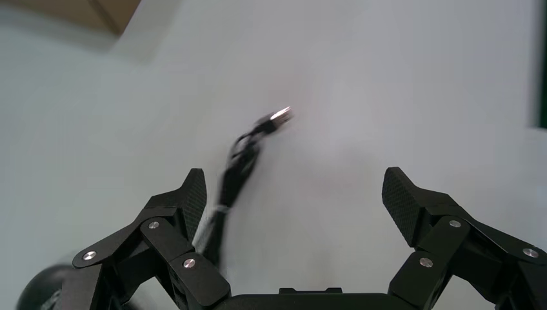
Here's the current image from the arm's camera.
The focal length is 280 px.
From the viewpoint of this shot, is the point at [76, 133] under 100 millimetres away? No
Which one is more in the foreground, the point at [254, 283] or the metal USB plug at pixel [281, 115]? The point at [254, 283] is nearer the lens.
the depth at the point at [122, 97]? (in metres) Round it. About 0.27 metres.
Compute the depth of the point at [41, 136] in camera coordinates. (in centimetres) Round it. It's roughly 26 centimetres from the lens.
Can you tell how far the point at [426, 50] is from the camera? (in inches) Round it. The camera is 11 inches from the point at [426, 50].
